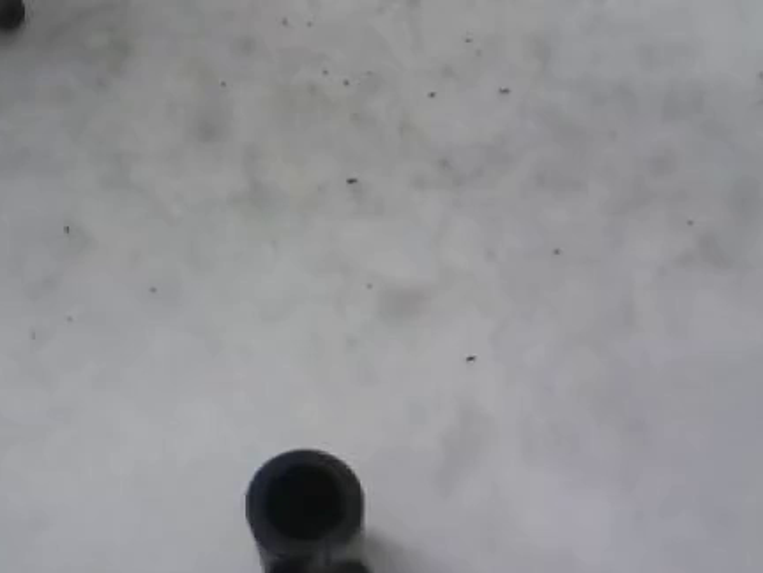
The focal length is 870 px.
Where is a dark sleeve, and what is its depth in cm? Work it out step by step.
Position in the image: (304, 501)
Endpoints: (248, 522), (360, 485)
Size in pixels = sqrt((360 - 248)^2 + (522 - 485)^2) = 118 px
True size ≈ 1.8 cm
Depth = focal length * true size / size in pixels = 870 * 1.8 / 118 = 13.3 cm
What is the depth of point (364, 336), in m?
0.178
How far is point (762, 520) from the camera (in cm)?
15.6
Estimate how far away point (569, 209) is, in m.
0.192
